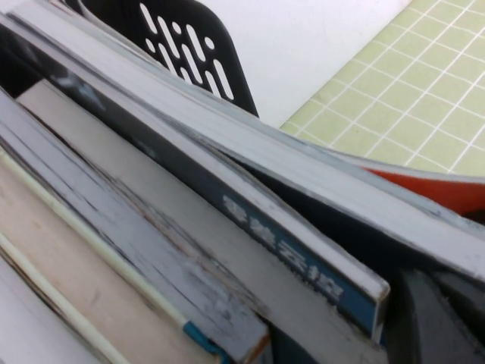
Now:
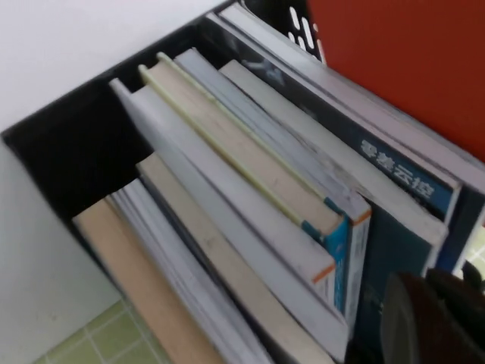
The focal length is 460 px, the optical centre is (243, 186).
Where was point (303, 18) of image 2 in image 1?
[159, 18]
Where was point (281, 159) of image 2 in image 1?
[106, 249]
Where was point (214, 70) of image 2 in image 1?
[6, 98]
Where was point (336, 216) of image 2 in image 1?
[208, 358]
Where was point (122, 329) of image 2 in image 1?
out of view
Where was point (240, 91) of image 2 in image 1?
[44, 129]
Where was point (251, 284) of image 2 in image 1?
out of view
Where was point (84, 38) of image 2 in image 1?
out of view
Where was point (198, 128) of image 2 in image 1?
out of view
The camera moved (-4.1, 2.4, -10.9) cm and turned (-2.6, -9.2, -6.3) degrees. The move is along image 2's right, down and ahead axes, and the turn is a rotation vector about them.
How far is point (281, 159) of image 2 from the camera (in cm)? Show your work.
In image 1: (106, 249)
Lens distortion: small
Without the rotation = (106, 249) rotated by (2.6, 9.2, 6.3) degrees = (179, 215)
Parallax in x = 179 - 281 = -102 px
Pixels from centre = 179 - 243 = -64 px
Depth = (focal length · move right - pixels from centre · move ahead) / parallax = (460 · (-4.1) - (-64) · (-10.9)) / (-102) = (-1886 - 697.6) / (-102) = -2583.6 / (-102) = 25.3 cm
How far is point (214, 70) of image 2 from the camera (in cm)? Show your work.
In image 1: (6, 98)
Lens distortion: small
Without the rotation = (6, 98) rotated by (2.6, 9.2, 6.3) degrees = (102, 62)
Parallax in x = 102 - 214 = -112 px
Pixels from centre = 102 - 243 = -141 px
Depth = (focal length · move right - pixels from centre · move ahead) / parallax = (460 · (-4.1) - (-141) · (-10.9)) / (-112) = (-1886 - 1536.9) / (-112) = -3422.9 / (-112) = 30.6 cm
